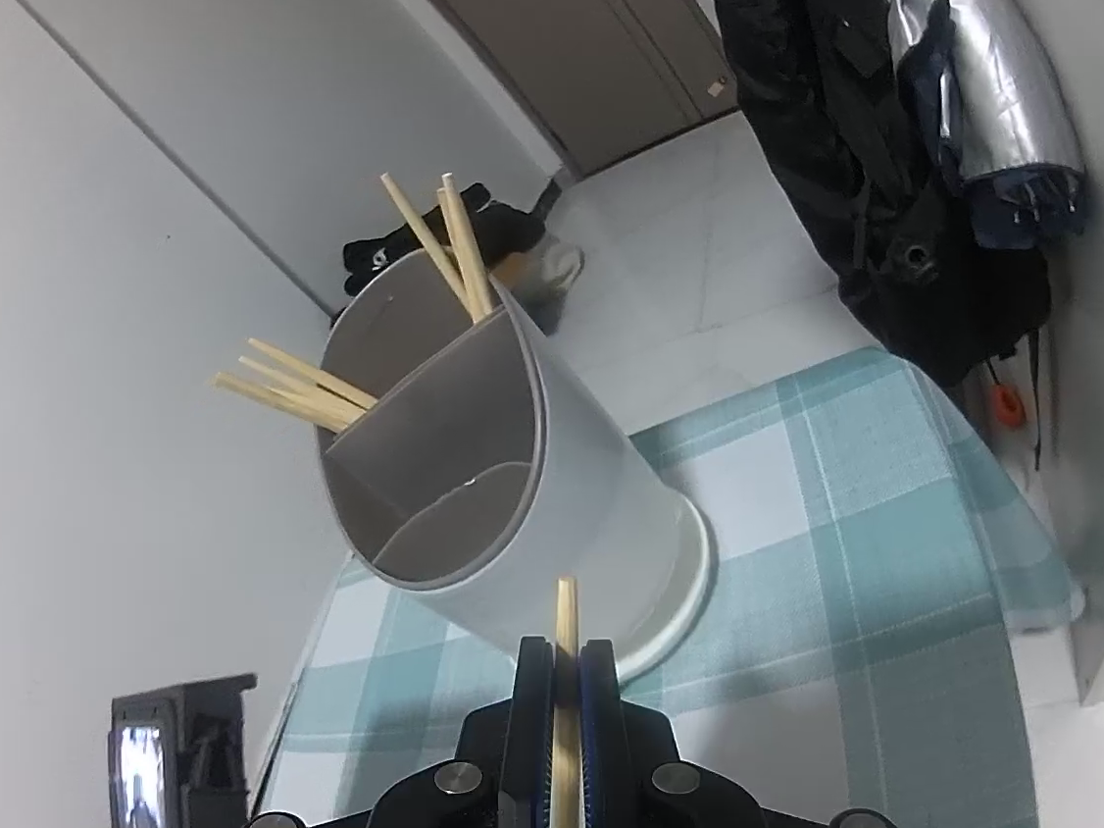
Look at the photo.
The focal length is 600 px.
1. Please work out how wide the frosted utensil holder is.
10.1 cm
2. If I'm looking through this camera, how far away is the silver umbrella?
16.5 cm
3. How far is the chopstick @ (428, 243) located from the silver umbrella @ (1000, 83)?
26.4 cm
